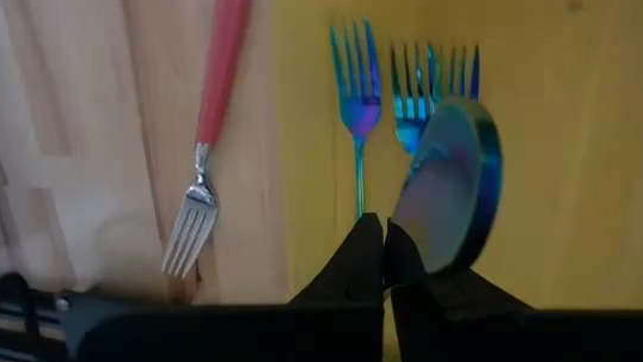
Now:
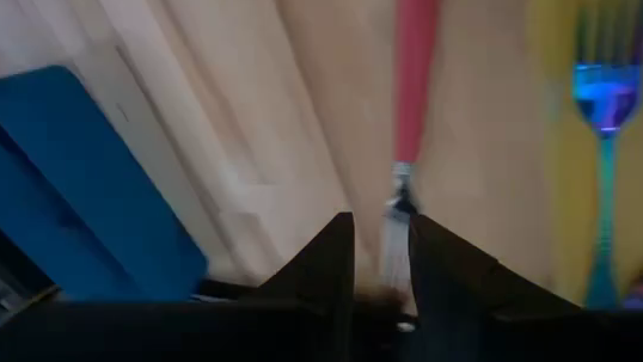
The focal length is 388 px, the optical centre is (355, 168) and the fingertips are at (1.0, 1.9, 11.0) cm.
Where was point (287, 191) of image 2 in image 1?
[87, 164]
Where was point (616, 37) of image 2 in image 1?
[358, 57]
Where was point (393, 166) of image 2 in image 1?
[196, 147]
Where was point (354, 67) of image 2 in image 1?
[176, 49]
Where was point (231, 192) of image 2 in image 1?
[26, 163]
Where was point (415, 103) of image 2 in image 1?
[220, 87]
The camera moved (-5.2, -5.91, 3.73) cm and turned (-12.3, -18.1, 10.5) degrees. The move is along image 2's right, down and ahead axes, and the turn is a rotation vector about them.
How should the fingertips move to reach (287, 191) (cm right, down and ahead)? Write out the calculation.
Same point in image 1: (87, 164)
Lens distortion: small
Without the rotation = (87, 164) rotated by (12.3, 18.1, -10.5) degrees = (234, 118)
Shift in y = 118 - 191 = -73 px
Pixels from centre = 118 - 168 = -50 px
Depth = (focal length * move down - pixels from centre * move ahead) / shift = (388 * (-5.91) - (-50) * 3.73) / (-73) = (-2293.08 - (-186.5)) / (-73) = -2106.58 / (-73) = 28.9 cm
Right of the camera = (x - centre x) * depth / focal length = (287 - 355) * 28.9 / 388 = -5.1 cm
Down from the camera = (y - centre y) * depth / focal length = (191 - 168) * 28.9 / 388 = 1.7 cm
Offset = (right, down, depth) - fingertips = (-5.1, 1.7, 28.9) - (1.0, 1.9, 11.0) = (-6.1, -0.2, 17.9) cm
Between the fingers? no
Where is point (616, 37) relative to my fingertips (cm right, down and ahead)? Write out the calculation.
Same point in image 1: (358, 57)
Lens distortion: small
Without the rotation = (358, 57) rotated by (12.3, 18.1, -10.5) degrees = (459, -60)
Shift in x = 459 - 616 = -157 px
Pixels from centre = 459 - 355 = 104 px
Depth = (focal length * move right - pixels from centre * move ahead) / shift = (388 * (-5.2) - 104 * 3.73) / (-157) = (-2017.6 - 387.92) / (-157) = -2405.52 / (-157) = 15.3 cm
Right of the camera ~ 10.4 cm
Down from the camera ~ -5.3 cm
Offset = (right, down, depth) - fingertips = (10.4, -5.3, 15.3) - (1.0, 1.9, 11.0) = (9.4, -7.2, 4.3) cm
Between the fingers? no
